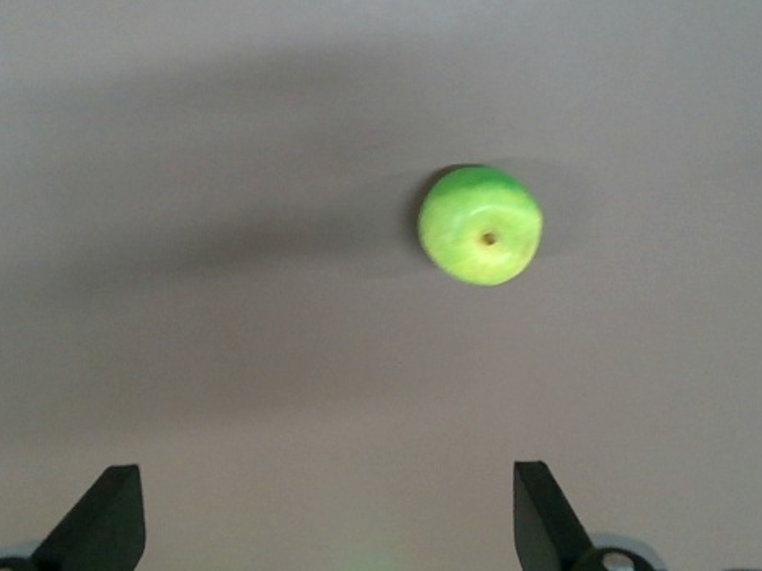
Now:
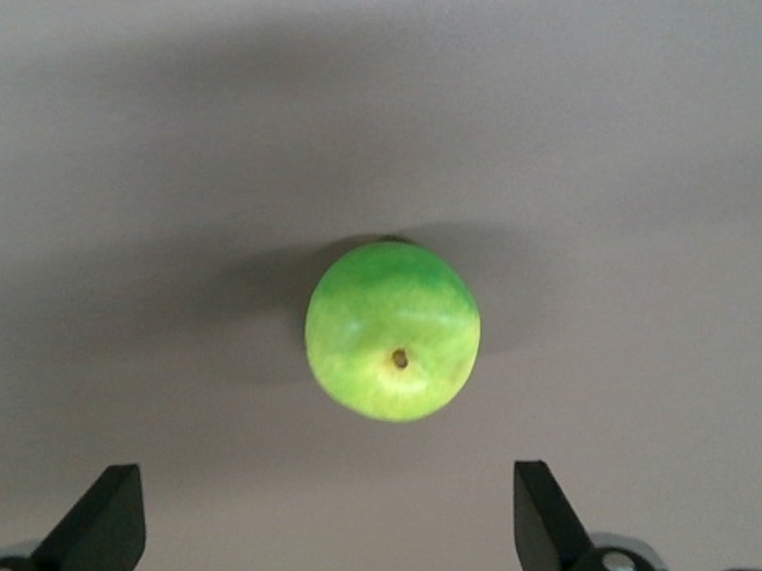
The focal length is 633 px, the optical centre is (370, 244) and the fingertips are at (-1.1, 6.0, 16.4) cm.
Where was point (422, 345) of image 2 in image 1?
[505, 228]
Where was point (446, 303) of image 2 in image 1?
[521, 201]
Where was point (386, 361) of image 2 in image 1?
[480, 240]
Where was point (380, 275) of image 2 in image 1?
[476, 181]
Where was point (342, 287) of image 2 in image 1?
[450, 189]
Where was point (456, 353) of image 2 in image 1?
[527, 235]
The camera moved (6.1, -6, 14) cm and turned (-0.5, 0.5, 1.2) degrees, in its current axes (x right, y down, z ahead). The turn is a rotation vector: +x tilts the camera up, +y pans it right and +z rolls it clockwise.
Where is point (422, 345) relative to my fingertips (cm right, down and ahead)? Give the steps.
Match in image 1: (505, 228)
Lens distortion: small
With the camera's turn undone = (505, 228) rotated by (0.5, -0.5, -1.2) degrees = (499, 220)
Parallax in y = 220 - 345 = -125 px
Pixels from centre = 220 - 244 = -24 px
Depth = (focal length * move down - pixels from centre * move ahead) / parallax = (633 * (-6) - (-24) * 14) / (-125) = (-3798 - (-336)) / (-125) = -3462 / (-125) = 27.7 cm
Right of the camera = (x - centre x) * depth / focal length = (422 - 370) * 27.7 / 633 = 2.3 cm
Down from the camera = (y - centre y) * depth / focal length = (345 - 244) * 27.7 / 633 = 4.4 cm
Offset = (right, down, depth) - fingertips = (2.3, 4.4, 27.7) - (-1.1, 6.0, 16.4) = (3.4, -1.6, 11.3) cm
Between the fingers? no
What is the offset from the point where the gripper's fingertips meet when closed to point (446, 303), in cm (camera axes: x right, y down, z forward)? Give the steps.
Match in image 1: (521, 201)
Lens distortion: small
With the camera's turn undone = (521, 201) rotated by (0.5, -0.5, -1.2) degrees = (514, 192)
Parallax in y = 192 - 303 = -111 px
Pixels from centre = 192 - 244 = -52 px
Depth = (focal length * move down - pixels from centre * move ahead) / parallax = (633 * (-6) - (-52) * 14) / (-111) = (-3798 - (-728)) / (-111) = -3070 / (-111) = 27.7 cm
Right of the camera = (x - centre x) * depth / focal length = (446 - 370) * 27.7 / 633 = 3.3 cm
Down from the camera = (y - centre y) * depth / focal length = (303 - 244) * 27.7 / 633 = 2.6 cm
Offset = (right, down, depth) - fingertips = (3.3, 2.6, 27.7) - (-1.1, 6.0, 16.4) = (4.4, -3.4, 11.3) cm
Between the fingers? no
